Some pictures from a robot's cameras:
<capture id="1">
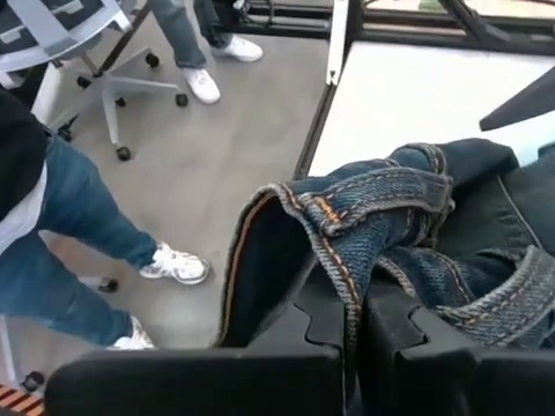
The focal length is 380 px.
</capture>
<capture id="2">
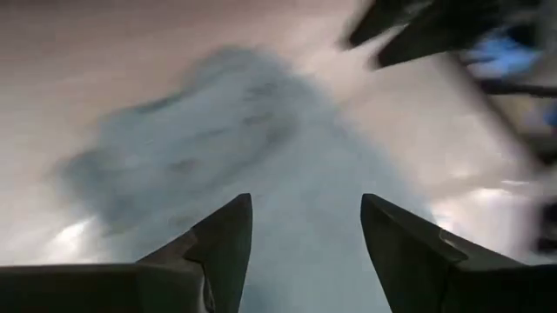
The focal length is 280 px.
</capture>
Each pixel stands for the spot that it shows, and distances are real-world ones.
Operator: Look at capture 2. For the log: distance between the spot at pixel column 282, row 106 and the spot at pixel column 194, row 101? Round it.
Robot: 0.1 metres
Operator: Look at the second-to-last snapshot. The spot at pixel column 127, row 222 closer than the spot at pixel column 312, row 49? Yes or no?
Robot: Yes
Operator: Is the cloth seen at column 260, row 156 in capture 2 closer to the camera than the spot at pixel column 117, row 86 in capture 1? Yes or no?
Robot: Yes
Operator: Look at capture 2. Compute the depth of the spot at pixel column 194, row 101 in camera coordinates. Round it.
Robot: 0.3 metres
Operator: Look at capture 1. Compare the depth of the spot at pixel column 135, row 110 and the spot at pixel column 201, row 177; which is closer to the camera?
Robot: The spot at pixel column 201, row 177
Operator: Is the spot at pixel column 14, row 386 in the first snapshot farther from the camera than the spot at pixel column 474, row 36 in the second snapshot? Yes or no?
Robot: Yes
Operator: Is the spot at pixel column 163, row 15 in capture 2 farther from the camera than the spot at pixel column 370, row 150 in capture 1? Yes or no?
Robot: No
